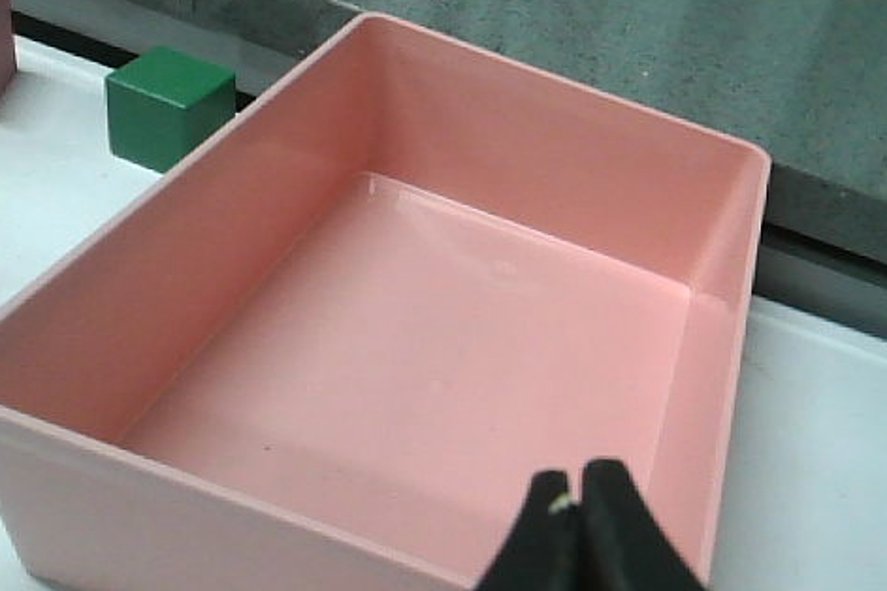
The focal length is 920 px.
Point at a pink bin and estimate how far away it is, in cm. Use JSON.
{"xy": [204, 503], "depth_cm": 27.2}
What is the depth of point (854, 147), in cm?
56.1
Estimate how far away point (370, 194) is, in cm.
55.1
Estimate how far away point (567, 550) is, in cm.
9.1
